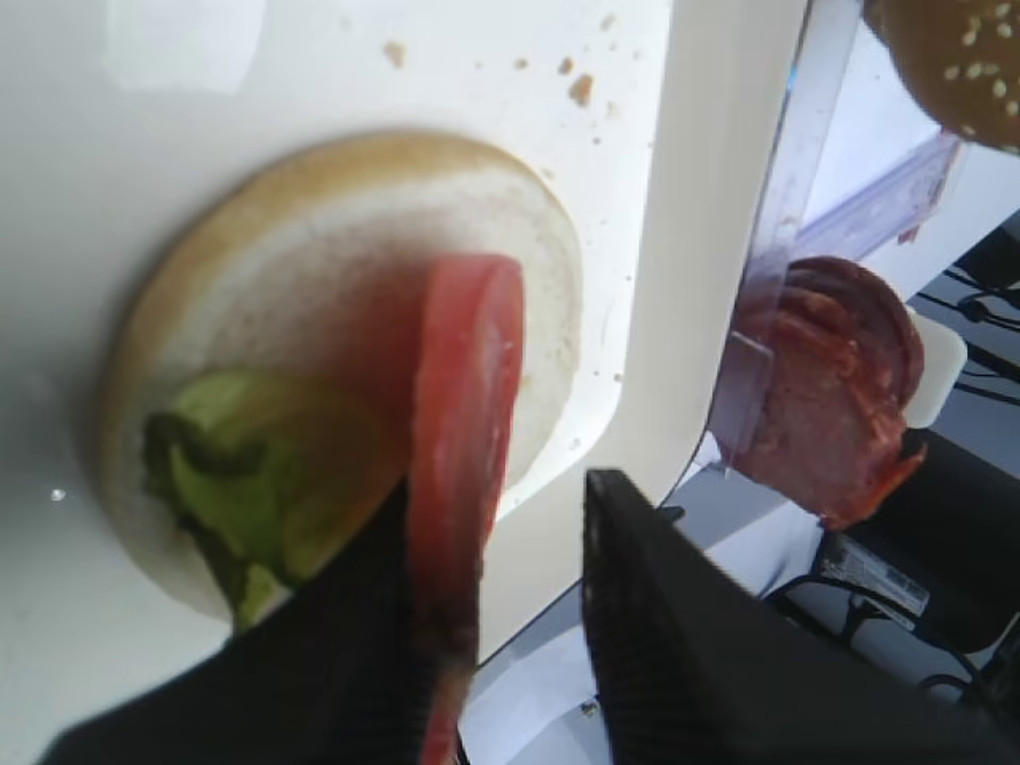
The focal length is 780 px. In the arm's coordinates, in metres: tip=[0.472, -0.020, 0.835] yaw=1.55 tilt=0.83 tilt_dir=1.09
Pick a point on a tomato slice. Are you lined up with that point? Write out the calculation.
Tomato slice: pixel (472, 327)
Going straight down, the gripper lands at: (416, 441)
Error right in the image ≈ -0.003 m
Error up in the image ≈ 0.038 m
Image right, in the arm's axes = (cos(yaw), sin(yaw)) = (cos(1.55), sin(1.55)) = (0.021, 1.000)
Image up, in the arm's axes = (-sin(yaw), cos(yaw)) = (-1.000, 0.021)
Move = error right · image right + error up · image up = -0.003 · (0.021, 1.000) + 0.038 · (-1.000, 0.021) = (-0.038, -0.002) m
Goal = tip + move = (0.472, -0.020) + (-0.038, -0.002) = (0.434, -0.022) m
Distance to move = √((-0.038)² + (-0.002)²) = 0.038 m
Lined up (within 0.02 m)? 0.038 ≥ 0.02, so no
